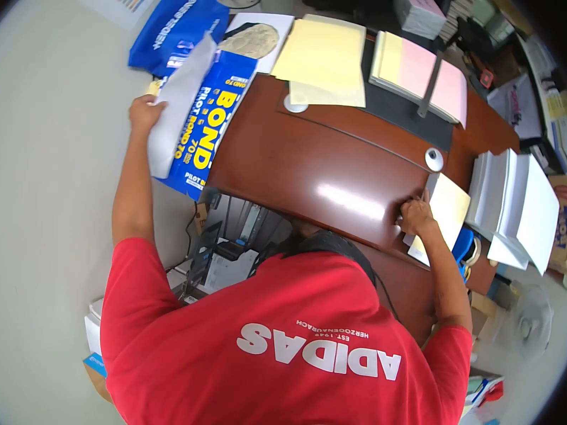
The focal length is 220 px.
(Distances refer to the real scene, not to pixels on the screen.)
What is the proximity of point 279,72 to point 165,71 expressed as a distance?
14.49 inches

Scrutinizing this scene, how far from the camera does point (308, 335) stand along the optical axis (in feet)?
0.705

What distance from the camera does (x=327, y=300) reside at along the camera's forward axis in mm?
284

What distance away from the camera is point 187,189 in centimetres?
62.2

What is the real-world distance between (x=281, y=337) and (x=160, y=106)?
0.540 metres

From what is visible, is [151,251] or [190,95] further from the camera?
[190,95]

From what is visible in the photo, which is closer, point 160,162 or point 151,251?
point 151,251

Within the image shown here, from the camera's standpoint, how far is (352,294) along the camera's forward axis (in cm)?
31.6

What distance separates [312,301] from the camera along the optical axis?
0.881 feet

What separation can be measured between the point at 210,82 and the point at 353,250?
0.638m

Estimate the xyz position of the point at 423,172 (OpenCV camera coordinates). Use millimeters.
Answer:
(418, -123, 540)

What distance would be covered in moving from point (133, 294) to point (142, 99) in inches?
17.20

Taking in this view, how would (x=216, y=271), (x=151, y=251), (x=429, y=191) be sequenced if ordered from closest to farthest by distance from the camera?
1. (x=151, y=251)
2. (x=429, y=191)
3. (x=216, y=271)

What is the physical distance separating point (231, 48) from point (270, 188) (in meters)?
0.494

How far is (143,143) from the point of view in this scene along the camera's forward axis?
35.6cm

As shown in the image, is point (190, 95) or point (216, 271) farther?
point (216, 271)

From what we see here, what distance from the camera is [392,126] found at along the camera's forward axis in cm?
54.7

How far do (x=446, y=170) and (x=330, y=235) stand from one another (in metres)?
0.429

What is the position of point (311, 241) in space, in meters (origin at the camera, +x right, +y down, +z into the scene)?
(0.067, 0.069, 0.509)

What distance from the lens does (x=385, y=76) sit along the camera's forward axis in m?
0.473

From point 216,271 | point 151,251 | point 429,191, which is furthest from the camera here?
point 216,271

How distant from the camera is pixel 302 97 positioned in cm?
56.1

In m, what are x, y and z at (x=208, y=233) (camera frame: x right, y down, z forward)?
(-0.337, 0.095, 0.942)
